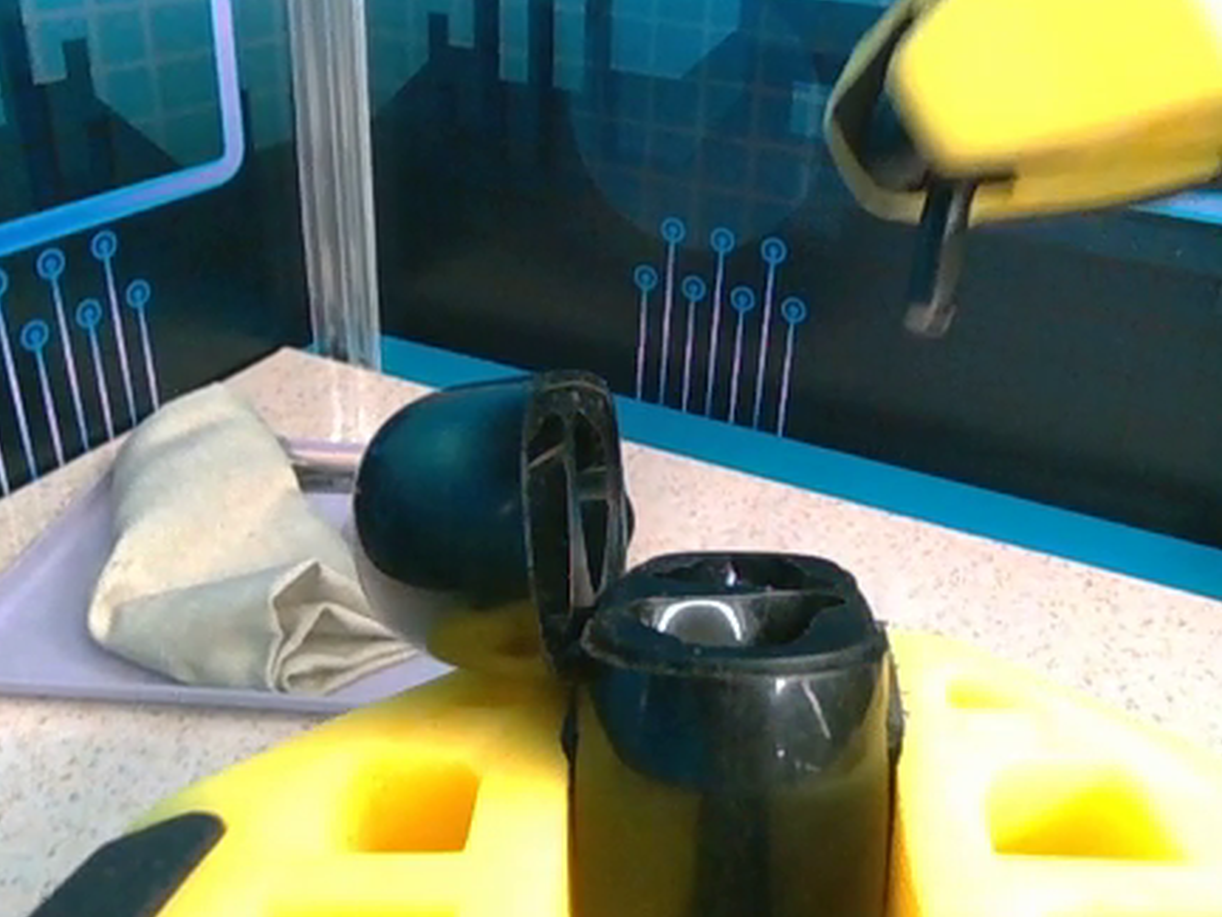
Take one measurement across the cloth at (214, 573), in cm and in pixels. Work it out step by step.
Actual size ≈ 12.6 cm
Opposite edges: (101, 644), (315, 512)
Size in the image = sqrt((315 - 101)^2 + (644 - 512)^2) = 251 px
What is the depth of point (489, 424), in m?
0.07
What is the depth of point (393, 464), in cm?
7.1
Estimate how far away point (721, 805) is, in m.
0.06
